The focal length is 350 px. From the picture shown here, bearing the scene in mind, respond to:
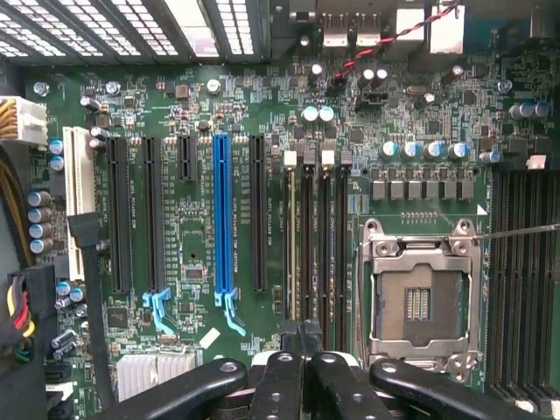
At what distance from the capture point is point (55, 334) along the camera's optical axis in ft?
0.681

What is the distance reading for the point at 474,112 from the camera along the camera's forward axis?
0.202m

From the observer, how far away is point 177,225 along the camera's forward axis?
205 mm

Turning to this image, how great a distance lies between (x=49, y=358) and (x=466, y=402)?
23.1cm

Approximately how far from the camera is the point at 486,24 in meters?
0.190

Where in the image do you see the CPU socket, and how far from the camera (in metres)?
(422, 297), 0.207 metres

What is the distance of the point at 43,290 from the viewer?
0.638ft

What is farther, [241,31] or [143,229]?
[143,229]

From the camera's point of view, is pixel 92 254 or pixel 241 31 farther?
pixel 92 254

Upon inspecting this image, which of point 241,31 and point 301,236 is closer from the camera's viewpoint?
point 241,31

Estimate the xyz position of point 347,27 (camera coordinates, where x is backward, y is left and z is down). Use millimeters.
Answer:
(-184, -37, -101)

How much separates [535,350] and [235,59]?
250mm

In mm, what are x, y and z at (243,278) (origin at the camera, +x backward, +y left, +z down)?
(-208, 21, 39)

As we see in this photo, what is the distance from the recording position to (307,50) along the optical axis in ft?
0.637

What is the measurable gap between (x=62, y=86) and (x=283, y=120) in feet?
0.428

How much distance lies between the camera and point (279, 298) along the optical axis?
8.16 inches

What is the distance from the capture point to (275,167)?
20.1 centimetres

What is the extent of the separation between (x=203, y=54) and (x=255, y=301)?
0.473 feet
